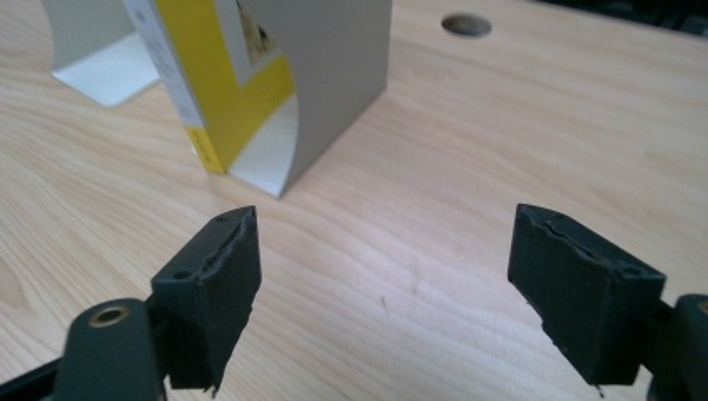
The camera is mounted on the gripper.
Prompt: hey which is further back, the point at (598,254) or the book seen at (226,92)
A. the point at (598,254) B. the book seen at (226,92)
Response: B

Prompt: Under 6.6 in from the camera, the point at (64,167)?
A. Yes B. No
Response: B

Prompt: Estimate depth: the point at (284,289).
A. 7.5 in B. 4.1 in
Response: A

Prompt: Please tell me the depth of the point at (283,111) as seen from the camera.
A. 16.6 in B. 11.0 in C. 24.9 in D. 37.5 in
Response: B

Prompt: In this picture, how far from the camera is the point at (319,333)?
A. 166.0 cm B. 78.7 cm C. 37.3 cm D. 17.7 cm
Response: D

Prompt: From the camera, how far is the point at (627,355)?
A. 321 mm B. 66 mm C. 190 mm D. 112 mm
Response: B

